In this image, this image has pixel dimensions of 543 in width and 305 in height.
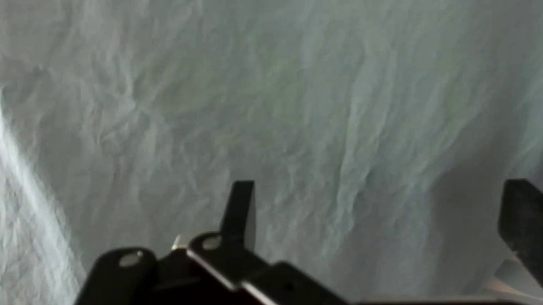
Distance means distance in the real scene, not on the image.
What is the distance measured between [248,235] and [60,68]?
0.388 feet

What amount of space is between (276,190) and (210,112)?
0.134 feet

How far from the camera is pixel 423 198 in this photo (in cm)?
17.2

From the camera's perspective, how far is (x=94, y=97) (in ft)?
0.645

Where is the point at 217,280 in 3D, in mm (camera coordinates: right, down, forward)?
(-12, 29, 106)

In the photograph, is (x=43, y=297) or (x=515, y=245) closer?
(x=515, y=245)

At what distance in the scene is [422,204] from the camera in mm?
173

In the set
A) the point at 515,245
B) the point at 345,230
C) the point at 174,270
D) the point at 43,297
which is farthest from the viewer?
the point at 43,297

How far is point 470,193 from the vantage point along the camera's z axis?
0.170 m

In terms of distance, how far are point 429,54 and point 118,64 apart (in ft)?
0.395

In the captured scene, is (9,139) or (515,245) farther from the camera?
(9,139)

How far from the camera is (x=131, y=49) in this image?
0.184 m

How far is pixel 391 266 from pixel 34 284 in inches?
7.58

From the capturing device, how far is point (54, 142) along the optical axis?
21.1 centimetres

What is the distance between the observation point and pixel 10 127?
216 mm

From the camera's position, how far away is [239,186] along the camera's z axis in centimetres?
15.2

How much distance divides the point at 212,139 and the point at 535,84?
0.393ft

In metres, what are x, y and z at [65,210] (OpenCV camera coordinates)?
(-0.098, 0.028, 0.226)

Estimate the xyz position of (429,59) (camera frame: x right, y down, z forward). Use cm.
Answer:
(5.3, -3.2, 15.2)

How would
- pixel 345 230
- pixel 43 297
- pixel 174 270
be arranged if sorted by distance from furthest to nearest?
pixel 43 297, pixel 345 230, pixel 174 270

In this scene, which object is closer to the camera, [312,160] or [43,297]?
[312,160]

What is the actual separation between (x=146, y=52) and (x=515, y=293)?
0.183m

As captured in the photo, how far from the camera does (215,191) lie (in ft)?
0.646
